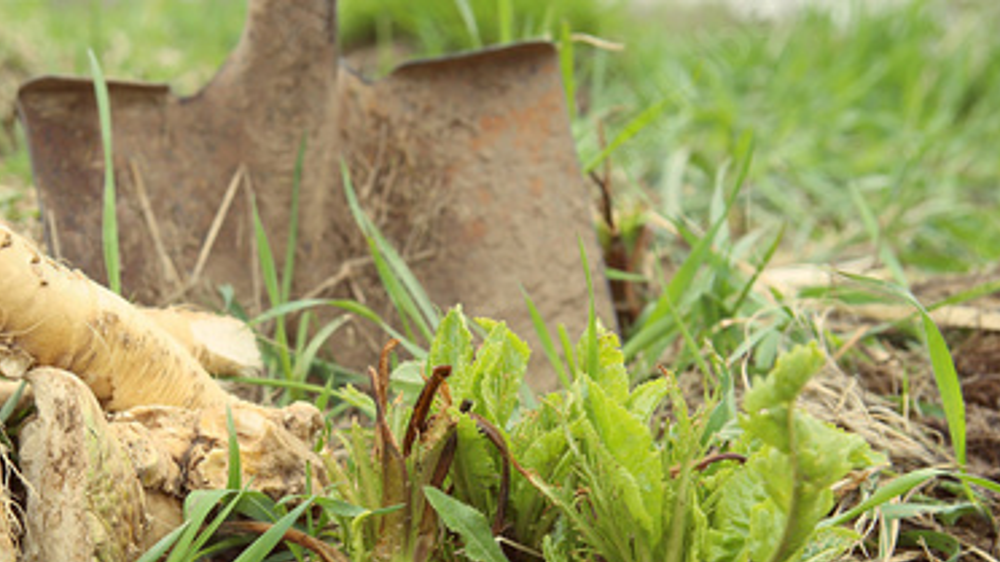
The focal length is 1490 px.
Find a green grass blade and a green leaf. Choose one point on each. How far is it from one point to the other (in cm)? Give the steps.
Green grass blade: pixel (108, 181), depth ≈ 53.7 cm
Green leaf: pixel (479, 544), depth ≈ 39.8 cm
Offset across the image ≈ 17.4 cm
Depth offset = 53.7 − 39.8 = 13.9 cm
Total distance = √(offset across the image² + depth offset²) = √(17.4² + 13.9²) = 22.3 cm
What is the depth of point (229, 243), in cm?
62.6
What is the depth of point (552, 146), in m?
0.624
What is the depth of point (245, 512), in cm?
44.4
